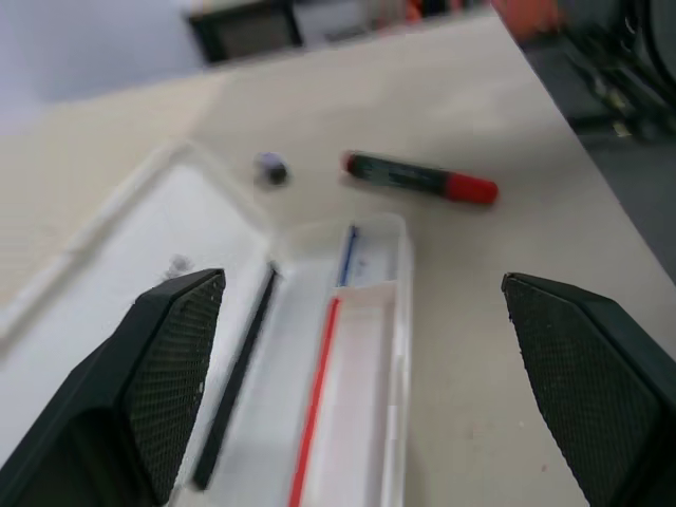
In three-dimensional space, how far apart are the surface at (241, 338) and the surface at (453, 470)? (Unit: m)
~0.114 m
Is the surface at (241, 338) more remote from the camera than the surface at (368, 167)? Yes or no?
No
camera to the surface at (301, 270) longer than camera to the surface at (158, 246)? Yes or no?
Yes
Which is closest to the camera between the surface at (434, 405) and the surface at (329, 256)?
That's the surface at (434, 405).
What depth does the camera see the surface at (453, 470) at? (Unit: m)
Somewhere near 0.160 m.
